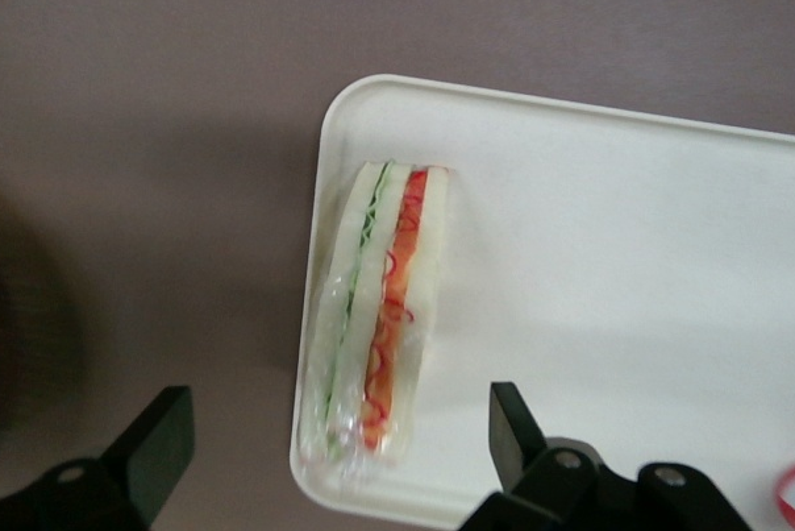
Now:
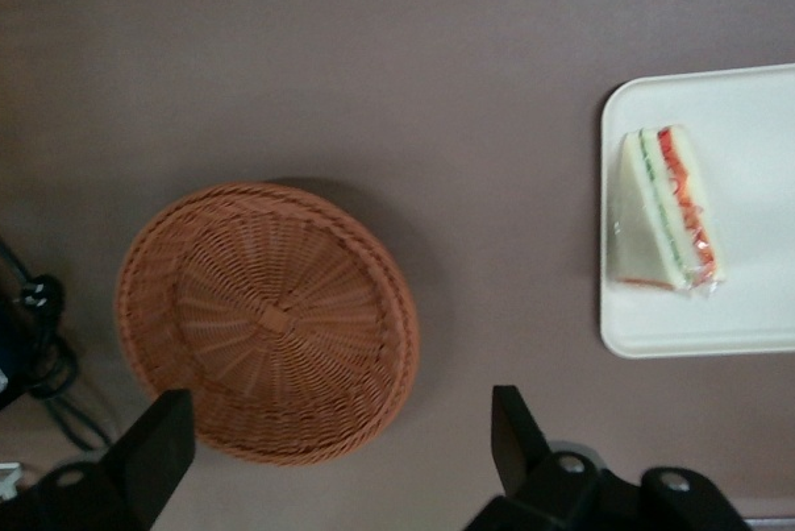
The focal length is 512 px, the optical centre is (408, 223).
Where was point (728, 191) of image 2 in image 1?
[508, 293]
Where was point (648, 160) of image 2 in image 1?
[372, 212]
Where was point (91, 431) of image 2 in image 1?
out of view
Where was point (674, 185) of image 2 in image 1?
[388, 264]
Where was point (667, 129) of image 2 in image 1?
[426, 171]
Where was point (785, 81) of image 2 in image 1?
[618, 138]
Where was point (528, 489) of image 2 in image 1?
on the gripper
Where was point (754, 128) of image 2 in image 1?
[562, 203]
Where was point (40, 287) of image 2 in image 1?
out of view
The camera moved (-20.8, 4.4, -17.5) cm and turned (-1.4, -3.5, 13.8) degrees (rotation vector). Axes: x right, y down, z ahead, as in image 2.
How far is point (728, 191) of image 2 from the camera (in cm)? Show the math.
Match in image 1: (508, 293)
Lens distortion: small
Without the rotation = (508, 293) rotated by (1.4, 3.5, -13.8) degrees = (553, 251)
Disparity in x = 553 - 728 = -175 px
Pixels from centre = 553 - 408 = 145 px
Depth = (focal length * move right - pixels from centre * move ahead) / disparity = (512 * (-20.8) - 145 * (-17.5)) / (-175) = (-10649.6 - (-2537.5)) / (-175) = -8112.1 / (-175) = 46.4 cm
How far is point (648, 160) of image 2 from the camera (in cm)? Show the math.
Match in image 1: (372, 212)
Lens distortion: small
Without the rotation = (372, 212) rotated by (1.4, 3.5, -13.8) degrees = (400, 205)
Disparity in x = 400 - 648 = -248 px
Pixels from centre = 400 - 408 = -8 px
Depth = (focal length * move right - pixels from centre * move ahead) / disparity = (512 * (-20.8) - (-8) * (-17.5)) / (-248) = (-10649.6 - 140) / (-248) = -10789.6 / (-248) = 43.5 cm
